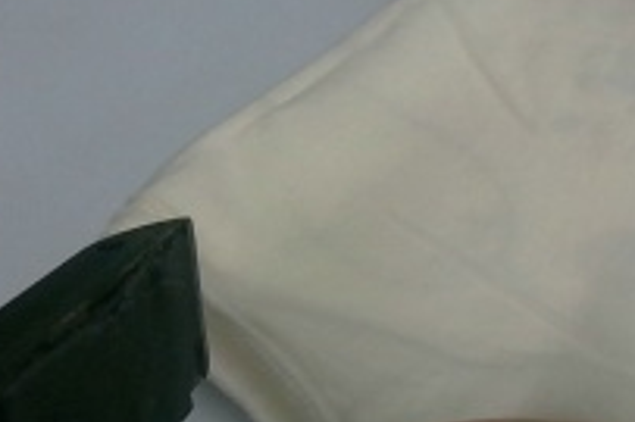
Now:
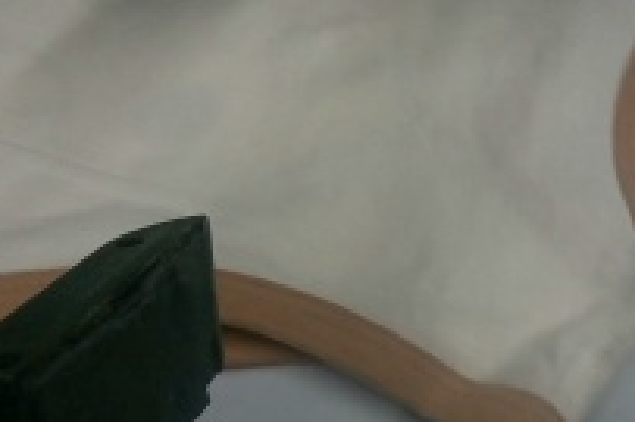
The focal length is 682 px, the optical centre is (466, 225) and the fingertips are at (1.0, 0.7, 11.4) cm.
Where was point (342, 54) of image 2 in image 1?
out of view
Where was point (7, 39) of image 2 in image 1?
[456, 141]
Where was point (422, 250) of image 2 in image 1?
out of view
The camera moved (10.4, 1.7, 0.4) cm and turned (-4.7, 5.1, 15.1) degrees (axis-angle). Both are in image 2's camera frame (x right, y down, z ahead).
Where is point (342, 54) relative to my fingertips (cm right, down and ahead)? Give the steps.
Same point in image 1: out of view, so can't triangulate
Estimated depth ≈ 20.1 cm
Right of the camera = (x - centre x) · depth / focal length = (342 - 466) · 20.1 / 682 = -3.7 cm
Down from the camera = (y - centre y) · depth / focal length = (54 - 225) · 20.1 / 682 = -5.0 cm
From the fingertips = (right, down, depth) - fingertips = (-3.7, -5.0, 20.1) - (1.0, 0.7, 11.4) = (-4.7, -5.7, 8.7) cm
Is that point where the fingertips would close? no
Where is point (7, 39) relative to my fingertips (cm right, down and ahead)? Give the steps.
Same point in image 1: (456, 141)
Lens distortion: small
Corrected for the turn = (456, 141) rotated by (4.7, -5.1, -15.1) degrees = (366, 97)
Shift in x = 366 - 7 = 359 px
Pixels from centre = 366 - 466 = -100 px
Depth = (focal length · move right - pixels from centre · move ahead) / shift = (682 · 10.4 - (-100) · 0.4) / 359 = (7092.8 - (-40)) / 359 = 7132.8 / 359 = 19.9 cm
Right of the camera ≈ -13.6 cm
Down from the camera ≈ -5.5 cm
From the fingertips = (right, down, depth) - fingertips = (-13.6, -5.5, 19.9) - (1.0, 0.7, 11.4) = (-14.6, -6.2, 8.5) cm
Is that point where the fingertips would close? no
